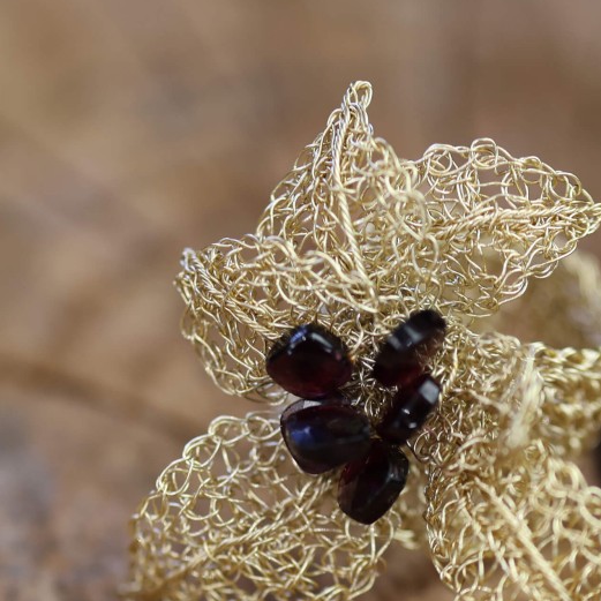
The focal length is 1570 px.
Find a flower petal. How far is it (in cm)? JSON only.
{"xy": [314, 254], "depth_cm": 9.4}
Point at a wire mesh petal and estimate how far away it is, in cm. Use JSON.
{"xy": [247, 542], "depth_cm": 9.9}
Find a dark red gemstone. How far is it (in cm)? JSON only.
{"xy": [324, 434], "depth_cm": 9.4}
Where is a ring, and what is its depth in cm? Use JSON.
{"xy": [408, 414], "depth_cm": 9.5}
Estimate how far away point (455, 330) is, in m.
0.097
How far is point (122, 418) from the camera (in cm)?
12.5
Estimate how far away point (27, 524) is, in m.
0.114
